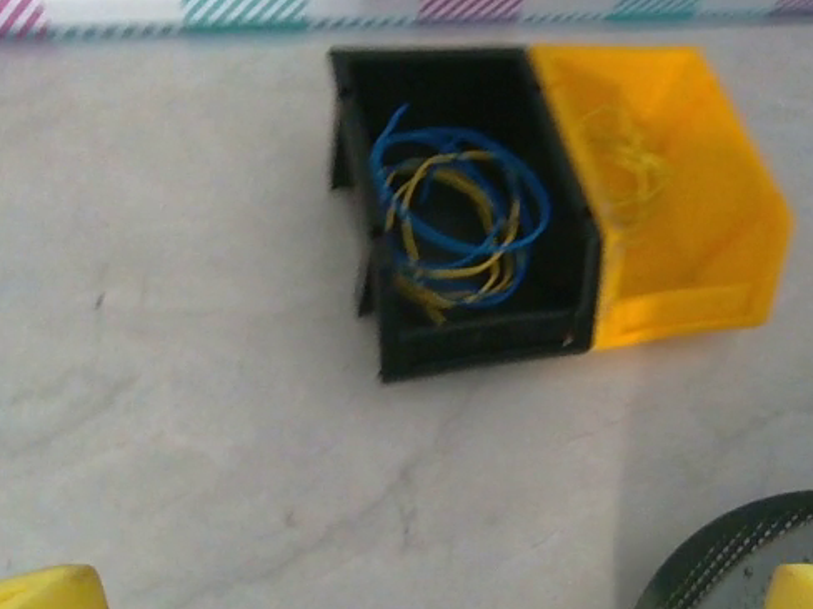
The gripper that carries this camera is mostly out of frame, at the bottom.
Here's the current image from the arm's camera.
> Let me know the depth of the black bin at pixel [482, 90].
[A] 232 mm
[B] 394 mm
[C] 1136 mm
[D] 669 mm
B
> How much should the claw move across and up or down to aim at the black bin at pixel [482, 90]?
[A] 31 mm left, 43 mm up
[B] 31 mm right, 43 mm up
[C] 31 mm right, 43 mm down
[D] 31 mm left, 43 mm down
B
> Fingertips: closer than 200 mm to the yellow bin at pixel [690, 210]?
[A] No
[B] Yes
A
